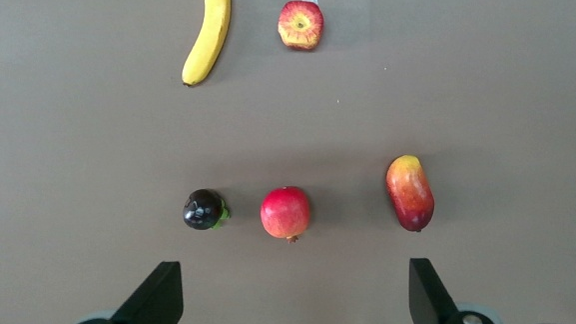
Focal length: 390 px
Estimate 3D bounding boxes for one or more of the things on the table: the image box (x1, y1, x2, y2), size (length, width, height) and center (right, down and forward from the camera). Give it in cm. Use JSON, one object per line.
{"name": "red apple", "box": [261, 187, 310, 243], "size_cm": [7.4, 7.1, 6.6], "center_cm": [-0.1, 7.2, 62.2]}
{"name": "red apple", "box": [386, 155, 434, 232], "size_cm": [11.3, 6.0, 5.7], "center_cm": [18.8, 4.5, 60.0]}

